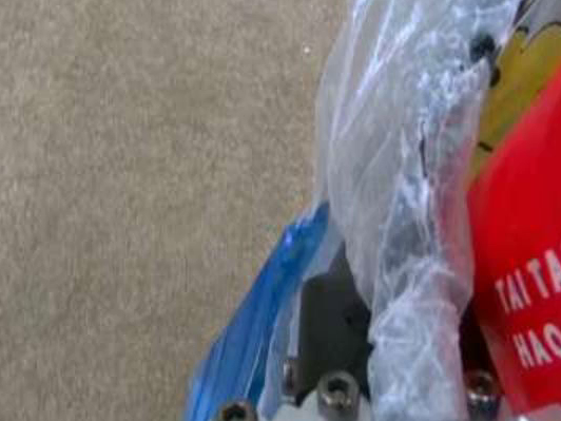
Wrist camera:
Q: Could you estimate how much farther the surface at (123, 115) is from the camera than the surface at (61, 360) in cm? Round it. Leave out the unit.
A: 9
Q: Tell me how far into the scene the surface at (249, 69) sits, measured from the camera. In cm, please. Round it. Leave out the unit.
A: 52
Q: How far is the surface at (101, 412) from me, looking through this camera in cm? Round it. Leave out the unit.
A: 36
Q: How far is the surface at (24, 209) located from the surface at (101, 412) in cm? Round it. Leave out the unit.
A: 13
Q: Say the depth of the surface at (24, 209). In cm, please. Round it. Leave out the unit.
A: 41
